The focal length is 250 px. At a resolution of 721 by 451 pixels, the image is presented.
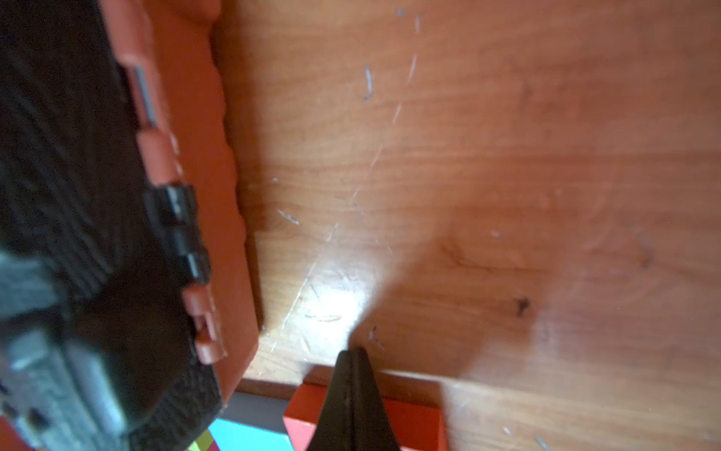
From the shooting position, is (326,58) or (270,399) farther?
(270,399)

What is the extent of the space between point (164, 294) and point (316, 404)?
0.07m

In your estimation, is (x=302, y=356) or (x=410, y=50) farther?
(x=302, y=356)

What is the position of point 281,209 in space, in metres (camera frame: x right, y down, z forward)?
(-0.025, -0.003, 0.086)

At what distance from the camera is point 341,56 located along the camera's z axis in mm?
65

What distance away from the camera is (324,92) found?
2.71 inches

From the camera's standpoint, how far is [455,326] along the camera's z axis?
0.258 ft

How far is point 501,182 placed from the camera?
6.2 cm

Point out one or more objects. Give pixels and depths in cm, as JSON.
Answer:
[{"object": "red block", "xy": [414, 423], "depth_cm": 8.7}]

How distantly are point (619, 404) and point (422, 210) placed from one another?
7.2 cm

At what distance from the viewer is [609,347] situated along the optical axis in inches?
2.56

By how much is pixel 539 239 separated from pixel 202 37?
0.10 m

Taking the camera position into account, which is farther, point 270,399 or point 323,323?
point 270,399

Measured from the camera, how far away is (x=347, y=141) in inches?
2.79

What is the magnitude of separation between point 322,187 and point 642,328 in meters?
0.09

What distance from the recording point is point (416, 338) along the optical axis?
8.5 cm

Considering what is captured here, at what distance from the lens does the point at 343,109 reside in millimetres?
69

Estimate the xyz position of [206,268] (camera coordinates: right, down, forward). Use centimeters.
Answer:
(-4.0, 1.2, 6.8)
